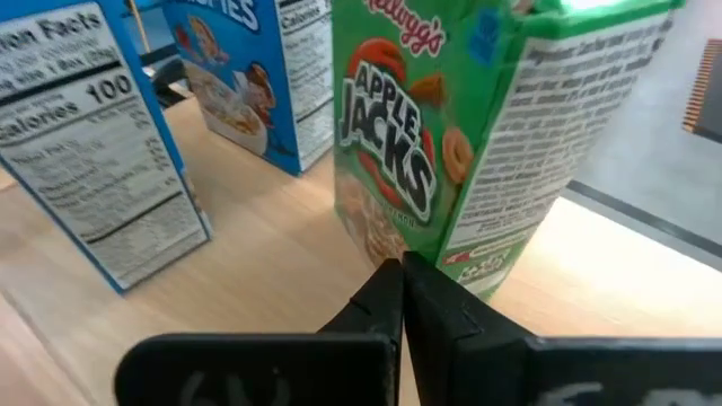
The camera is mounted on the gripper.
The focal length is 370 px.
### Is the spot at (592, 234) less than 0.3 m out from the lens?
yes

### Distance of the spot at (301, 203) from the lens in meters? Answer in a sentence.
The range from the camera to the spot at (301, 203) is 0.180 m.

### How far apart are the spot at (40, 44) and the spot at (305, 275) in real space, point to point in meters? Answer in a sentence.
The actual distance between the spot at (40, 44) and the spot at (305, 275) is close to 0.109 m.

### From where this photo was taken, how far away is the spot at (360, 165) in meters? Answer in a sentence.
Along the camera's viewing axis, the spot at (360, 165) is 0.126 m out.

